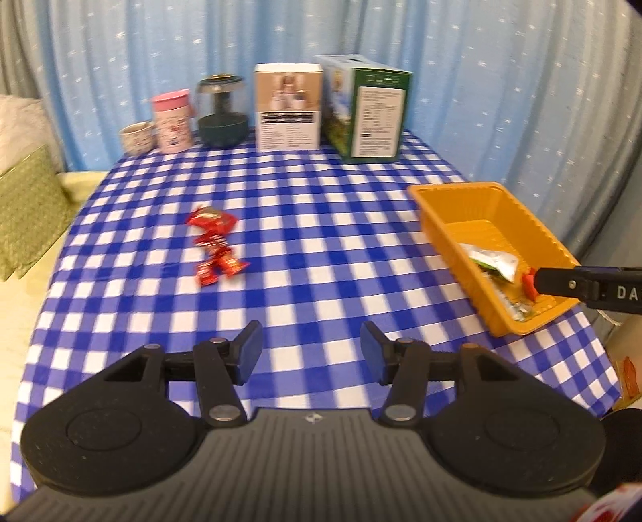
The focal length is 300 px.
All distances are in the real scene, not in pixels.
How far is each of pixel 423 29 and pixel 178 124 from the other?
721mm

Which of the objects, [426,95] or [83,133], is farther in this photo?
[83,133]

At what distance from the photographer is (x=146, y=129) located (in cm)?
58.3

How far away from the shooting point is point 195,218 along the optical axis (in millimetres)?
400

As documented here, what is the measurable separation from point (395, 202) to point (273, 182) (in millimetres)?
217

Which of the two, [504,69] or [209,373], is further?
[504,69]

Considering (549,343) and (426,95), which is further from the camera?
(426,95)

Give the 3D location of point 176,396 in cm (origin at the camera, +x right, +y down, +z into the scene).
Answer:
(-13.1, 13.6, 24.3)

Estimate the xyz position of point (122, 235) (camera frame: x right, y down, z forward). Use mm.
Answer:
(-299, -30, 405)

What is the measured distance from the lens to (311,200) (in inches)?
19.15

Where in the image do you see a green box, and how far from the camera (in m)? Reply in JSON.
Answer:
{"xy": [369, 108], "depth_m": 0.512}

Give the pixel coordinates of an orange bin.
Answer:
(433, 200)

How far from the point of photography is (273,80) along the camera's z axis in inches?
20.58

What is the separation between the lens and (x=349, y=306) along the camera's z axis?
1.117 ft

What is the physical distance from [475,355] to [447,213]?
1.375 feet

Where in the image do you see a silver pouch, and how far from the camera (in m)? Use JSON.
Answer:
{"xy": [491, 259], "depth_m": 0.368}

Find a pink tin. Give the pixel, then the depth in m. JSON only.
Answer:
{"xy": [173, 120], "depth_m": 0.572}

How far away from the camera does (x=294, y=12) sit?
651 millimetres

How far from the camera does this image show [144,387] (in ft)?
0.20

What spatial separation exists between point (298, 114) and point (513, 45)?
0.74 meters

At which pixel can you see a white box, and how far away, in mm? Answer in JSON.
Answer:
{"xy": [289, 107], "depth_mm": 564}

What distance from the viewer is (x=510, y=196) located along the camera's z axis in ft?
1.42

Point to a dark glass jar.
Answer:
(220, 112)
